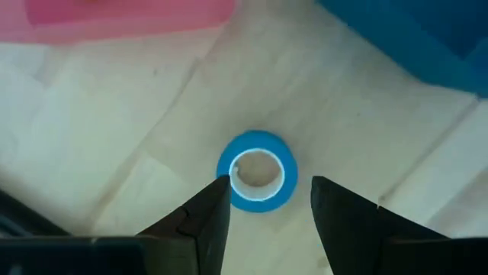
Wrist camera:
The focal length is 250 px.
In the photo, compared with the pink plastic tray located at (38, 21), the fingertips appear lower.
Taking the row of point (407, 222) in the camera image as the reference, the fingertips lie above it.
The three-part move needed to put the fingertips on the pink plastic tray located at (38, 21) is 17 cm to the left, 8 cm up and 11 cm forward.
